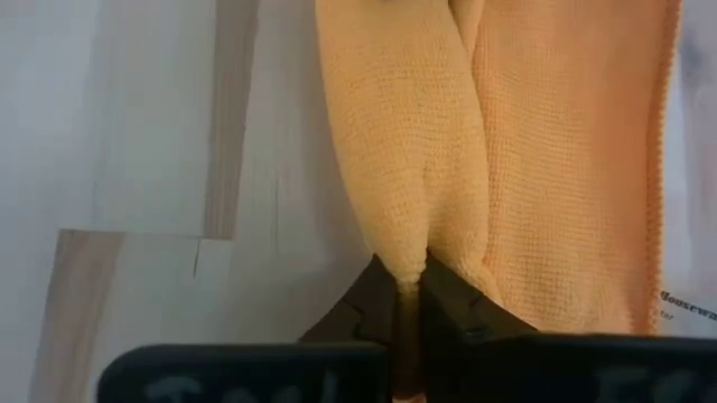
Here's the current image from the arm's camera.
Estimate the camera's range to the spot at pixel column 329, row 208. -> Along the camera's viewing axis, the spot at pixel column 329, row 208 is 9.1 cm out.
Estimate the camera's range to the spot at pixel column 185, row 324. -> Along the camera's viewing axis, the spot at pixel column 185, row 324 is 8.4 cm out.
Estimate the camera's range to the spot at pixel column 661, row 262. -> Along the camera's viewing axis, the spot at pixel column 661, row 262 is 11.3 cm out.
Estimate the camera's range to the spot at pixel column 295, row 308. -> Along the camera's viewing axis, the spot at pixel column 295, row 308 is 8.7 cm out.
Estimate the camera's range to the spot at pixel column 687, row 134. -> Along the camera's viewing axis, the spot at pixel column 687, row 134 is 12.0 cm out.
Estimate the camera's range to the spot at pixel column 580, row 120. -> Along the camera's viewing axis, the spot at pixel column 580, row 120 is 11.6 cm out.
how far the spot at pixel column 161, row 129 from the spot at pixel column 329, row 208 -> Measured in 3D, the distance from the spot at pixel column 161, row 129 to the spot at pixel column 329, row 208 is 4.3 cm.
